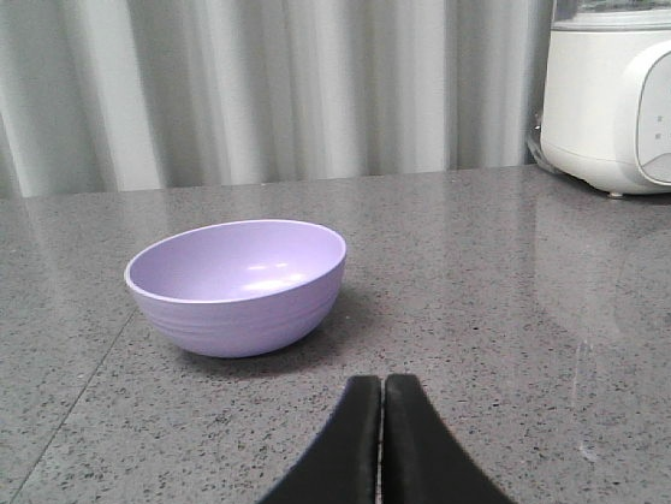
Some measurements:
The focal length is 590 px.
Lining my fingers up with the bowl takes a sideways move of 0.105 metres to the left.
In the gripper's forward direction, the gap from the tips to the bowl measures 0.288 metres.
